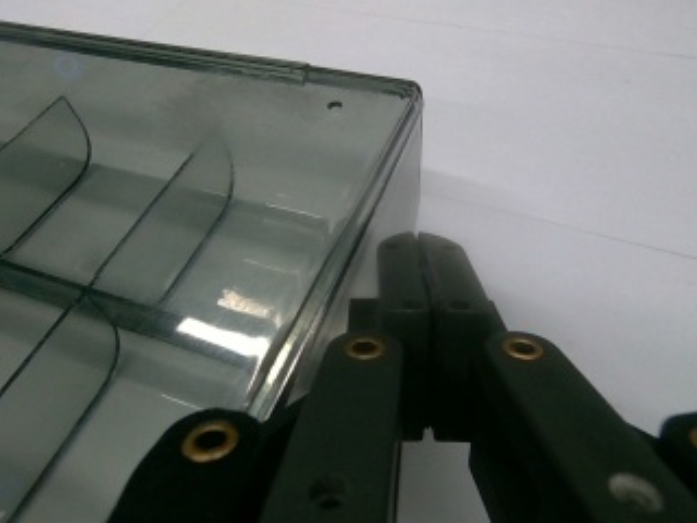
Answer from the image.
What depth would a depth sensor at the camera report for the spot at pixel (504, 160) in millimetres?
Answer: 159 millimeters
Work out how far the spot at pixel (428, 463) is from the camera's viewpoint. Measure in millimetres.
Answer: 107 millimeters
how much behind the spot at pixel (94, 421) is the spot at pixel (109, 144)
Measure in millimetres.
Answer: 60 millimeters
Camera-to-spot at pixel (153, 397) range in millimetres?
Answer: 123 millimeters
Could you estimate how far the spot at pixel (573, 151) is from the camera in millimetres?
Answer: 158 millimeters
